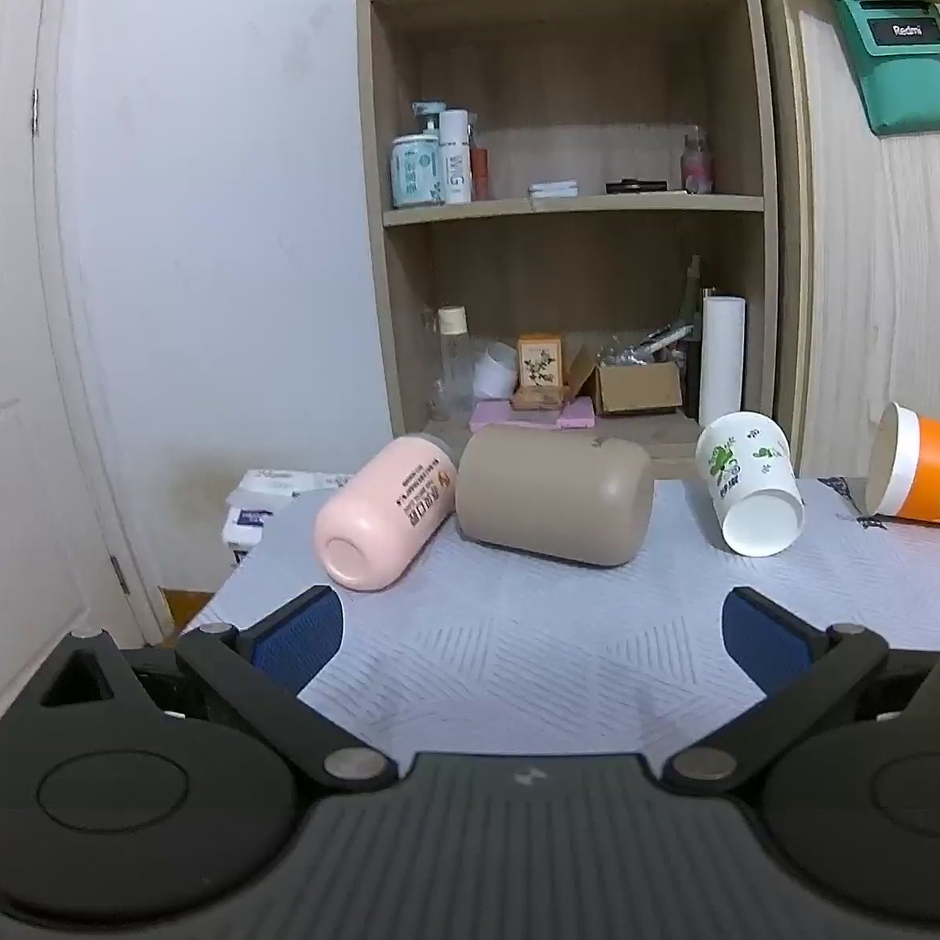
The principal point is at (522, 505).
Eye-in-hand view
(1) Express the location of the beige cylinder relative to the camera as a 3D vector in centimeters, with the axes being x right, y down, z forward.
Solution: [1.9, 2.4, 33.1]
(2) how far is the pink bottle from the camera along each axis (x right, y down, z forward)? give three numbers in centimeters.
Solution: [-7.9, 3.6, 32.4]
